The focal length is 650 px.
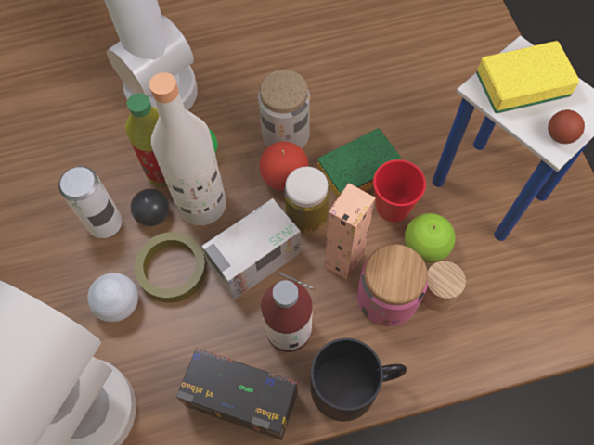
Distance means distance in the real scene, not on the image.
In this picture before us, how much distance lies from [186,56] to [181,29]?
180 mm

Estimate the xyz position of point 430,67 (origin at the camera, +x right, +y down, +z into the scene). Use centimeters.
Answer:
(22.7, -26.5, 110.7)

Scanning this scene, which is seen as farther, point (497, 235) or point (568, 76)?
point (497, 235)

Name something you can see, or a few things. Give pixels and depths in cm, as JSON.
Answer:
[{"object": "bottle", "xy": [186, 156], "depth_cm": 81.2}, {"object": "ball", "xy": [149, 207], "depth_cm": 94.1}, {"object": "mug", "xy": [348, 378], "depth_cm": 88.3}]

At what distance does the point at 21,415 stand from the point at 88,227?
1.687 feet

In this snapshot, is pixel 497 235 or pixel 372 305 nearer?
pixel 372 305

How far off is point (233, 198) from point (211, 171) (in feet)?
0.45

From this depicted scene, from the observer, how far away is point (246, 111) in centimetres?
107.3

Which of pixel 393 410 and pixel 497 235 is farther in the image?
pixel 497 235

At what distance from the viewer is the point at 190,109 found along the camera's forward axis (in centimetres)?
107.6

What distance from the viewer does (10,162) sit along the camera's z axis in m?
1.04

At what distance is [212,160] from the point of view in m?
0.86

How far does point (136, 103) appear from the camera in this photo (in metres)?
0.86

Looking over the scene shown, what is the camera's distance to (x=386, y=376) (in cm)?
85.9

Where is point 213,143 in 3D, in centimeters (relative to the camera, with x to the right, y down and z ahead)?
(-12.8, -12.2, 99.8)

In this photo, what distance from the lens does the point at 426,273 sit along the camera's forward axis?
83.8cm

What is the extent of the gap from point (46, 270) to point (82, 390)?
30.3 cm

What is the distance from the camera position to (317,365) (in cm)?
86.1
